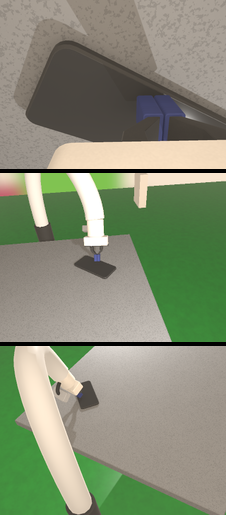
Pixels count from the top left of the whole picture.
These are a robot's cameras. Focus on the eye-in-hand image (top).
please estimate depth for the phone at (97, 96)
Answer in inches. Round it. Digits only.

5

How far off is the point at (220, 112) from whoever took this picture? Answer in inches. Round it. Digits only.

6

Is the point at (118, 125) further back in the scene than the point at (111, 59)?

yes

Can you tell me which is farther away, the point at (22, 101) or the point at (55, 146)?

point at (55, 146)

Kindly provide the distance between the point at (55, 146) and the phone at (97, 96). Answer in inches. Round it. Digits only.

3

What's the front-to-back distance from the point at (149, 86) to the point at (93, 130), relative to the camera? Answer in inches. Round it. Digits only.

1

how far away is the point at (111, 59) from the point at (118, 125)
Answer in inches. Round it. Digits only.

2

